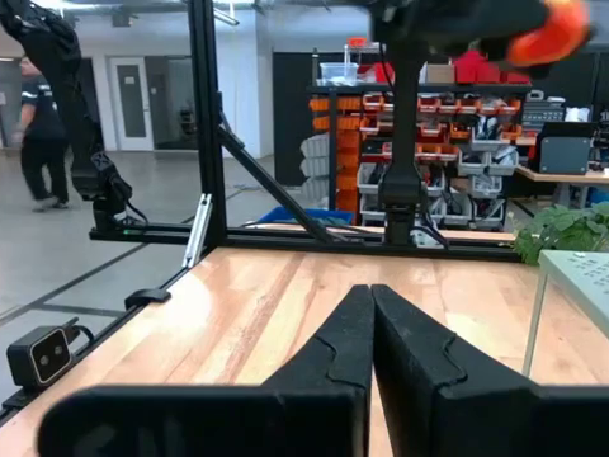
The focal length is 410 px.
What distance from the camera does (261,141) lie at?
4861 mm

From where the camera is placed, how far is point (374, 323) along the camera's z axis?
8.4 centimetres

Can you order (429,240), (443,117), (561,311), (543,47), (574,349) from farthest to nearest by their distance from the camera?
(443,117) > (429,240) > (561,311) > (574,349) > (543,47)

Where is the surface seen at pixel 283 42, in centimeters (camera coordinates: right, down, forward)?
(-22.7, -208.1, 462.9)

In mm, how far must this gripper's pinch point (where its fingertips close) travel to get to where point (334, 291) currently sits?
533

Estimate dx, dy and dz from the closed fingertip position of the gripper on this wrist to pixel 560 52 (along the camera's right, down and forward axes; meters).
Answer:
(0.122, -0.115, 0.106)

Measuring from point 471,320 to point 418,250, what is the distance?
0.241 m

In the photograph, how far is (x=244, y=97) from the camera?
4.802 m

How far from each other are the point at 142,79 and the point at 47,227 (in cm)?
208.2

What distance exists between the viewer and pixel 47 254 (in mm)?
3028

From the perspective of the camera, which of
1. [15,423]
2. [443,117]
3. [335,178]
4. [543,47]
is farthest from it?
[335,178]

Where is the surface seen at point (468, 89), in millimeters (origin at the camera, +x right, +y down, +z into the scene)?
(880, -742, 2147)

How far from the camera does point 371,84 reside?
256.7 cm

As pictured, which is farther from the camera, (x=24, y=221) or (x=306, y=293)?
(x=24, y=221)

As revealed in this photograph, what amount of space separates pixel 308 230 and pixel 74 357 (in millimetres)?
453

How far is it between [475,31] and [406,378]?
8.51 inches

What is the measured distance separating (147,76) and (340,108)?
304.8 centimetres

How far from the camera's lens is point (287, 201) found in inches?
31.11

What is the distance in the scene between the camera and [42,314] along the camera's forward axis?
2194 millimetres

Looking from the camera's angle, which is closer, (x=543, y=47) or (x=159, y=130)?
(x=543, y=47)

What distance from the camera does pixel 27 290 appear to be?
2.463 m

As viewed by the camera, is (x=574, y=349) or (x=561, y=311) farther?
(x=561, y=311)

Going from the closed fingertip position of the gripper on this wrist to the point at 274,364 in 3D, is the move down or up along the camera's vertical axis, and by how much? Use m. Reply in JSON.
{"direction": "down", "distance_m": 0.132}

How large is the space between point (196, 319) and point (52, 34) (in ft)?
1.784

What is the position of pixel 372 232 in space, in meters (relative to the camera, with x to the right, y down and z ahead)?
(0.142, 0.010, 0.847)

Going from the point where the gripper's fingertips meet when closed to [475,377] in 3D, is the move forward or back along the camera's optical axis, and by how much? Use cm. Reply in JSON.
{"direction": "back", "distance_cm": 5.0}

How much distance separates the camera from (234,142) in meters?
0.773
